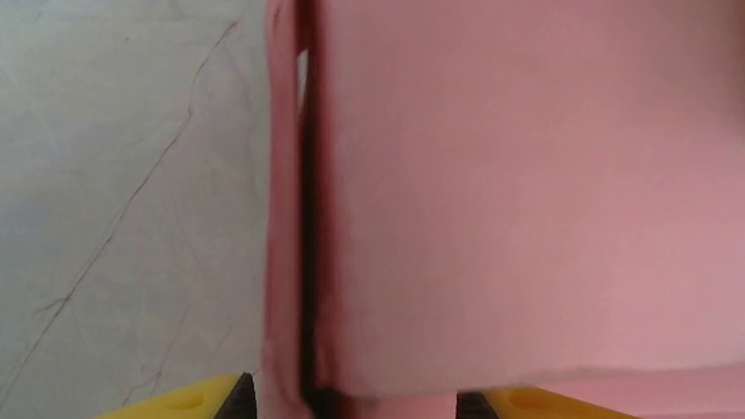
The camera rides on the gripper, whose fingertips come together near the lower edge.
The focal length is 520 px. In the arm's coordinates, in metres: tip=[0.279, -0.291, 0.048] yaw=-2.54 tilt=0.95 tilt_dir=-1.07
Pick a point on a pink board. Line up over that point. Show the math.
Pink board: pixel (541, 173)
Where the gripper would land: (356, 403)
Gap right in the picture ≈ 0.006 m
Gap up in the picture ≈ 0.009 m
Picture right, in the arm's axes = (cos(yaw), sin(yaw)) = (cos(-2.54), sin(-2.54)) = (-0.824, -0.566)
Picture up, in the arm's axes = (-sin(yaw), cos(yaw)) = (0.566, -0.824)
Move = gap right × picture right + gap up × picture up = 0.006 × (-0.824, -0.566) + 0.009 × (0.566, -0.824) = (0.000, -0.011) m
Target = tip + move = (0.279, -0.291) + (0.000, -0.011) = (0.279, -0.302) m
Length of the move = √(0.000² + (-0.011)²) = 0.011 m
Lined up already (within 0.02 m)? 0.011 < 0.02, so yes
